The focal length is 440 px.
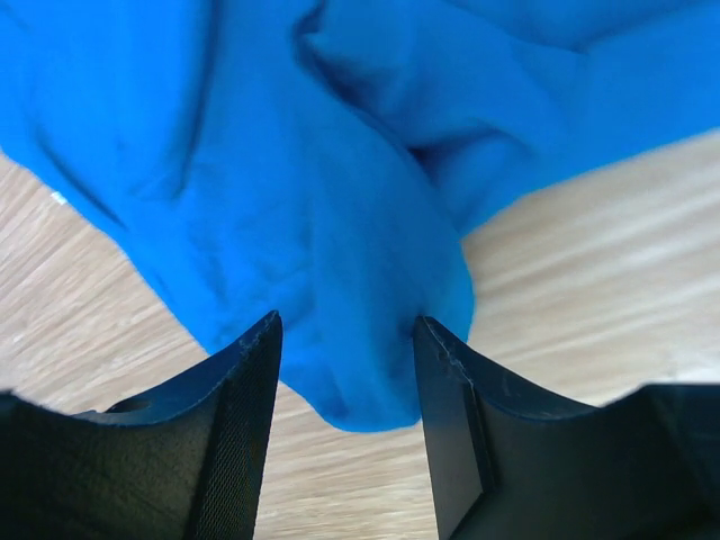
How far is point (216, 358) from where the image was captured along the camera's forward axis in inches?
4.12

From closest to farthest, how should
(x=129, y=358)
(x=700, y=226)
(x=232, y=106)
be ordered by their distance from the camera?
(x=700, y=226) → (x=232, y=106) → (x=129, y=358)

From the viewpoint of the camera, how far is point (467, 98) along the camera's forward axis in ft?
0.415

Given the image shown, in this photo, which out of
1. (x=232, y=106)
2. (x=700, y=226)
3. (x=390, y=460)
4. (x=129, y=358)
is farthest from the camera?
(x=129, y=358)

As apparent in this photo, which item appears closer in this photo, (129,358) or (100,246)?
(100,246)

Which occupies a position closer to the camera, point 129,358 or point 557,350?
point 557,350

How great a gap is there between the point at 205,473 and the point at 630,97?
0.138 m

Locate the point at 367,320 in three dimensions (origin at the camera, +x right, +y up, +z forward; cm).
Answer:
(0.2, -1.6, 15.1)

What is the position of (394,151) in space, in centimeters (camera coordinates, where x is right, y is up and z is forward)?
(1.0, 3.6, 13.2)

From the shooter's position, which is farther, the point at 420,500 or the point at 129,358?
the point at 129,358

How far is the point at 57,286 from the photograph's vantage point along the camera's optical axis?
0.259 metres

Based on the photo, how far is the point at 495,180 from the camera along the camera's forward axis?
0.135m

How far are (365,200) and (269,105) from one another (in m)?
0.056

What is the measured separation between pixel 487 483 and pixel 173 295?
0.591ft

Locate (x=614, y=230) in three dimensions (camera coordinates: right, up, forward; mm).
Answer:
(83, 14, 143)

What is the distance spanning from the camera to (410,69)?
0.421ft

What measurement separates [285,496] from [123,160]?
0.692 ft

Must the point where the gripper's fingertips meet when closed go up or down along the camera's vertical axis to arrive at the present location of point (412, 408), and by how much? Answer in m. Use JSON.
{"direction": "down", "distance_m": 0.035}

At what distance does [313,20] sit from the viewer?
0.136 meters

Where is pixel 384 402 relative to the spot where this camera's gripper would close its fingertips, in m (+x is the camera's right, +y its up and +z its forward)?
(0.012, -0.031, 0.018)

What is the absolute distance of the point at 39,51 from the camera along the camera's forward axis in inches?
7.32

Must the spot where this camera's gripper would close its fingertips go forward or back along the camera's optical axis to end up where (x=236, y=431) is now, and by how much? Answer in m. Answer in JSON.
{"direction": "back", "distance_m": 0.060}

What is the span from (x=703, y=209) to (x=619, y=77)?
0.049 m

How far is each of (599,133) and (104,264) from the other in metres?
0.238

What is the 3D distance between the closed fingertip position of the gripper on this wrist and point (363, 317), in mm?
5

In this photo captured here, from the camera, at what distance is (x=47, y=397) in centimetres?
32.0

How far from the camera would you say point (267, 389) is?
119 millimetres
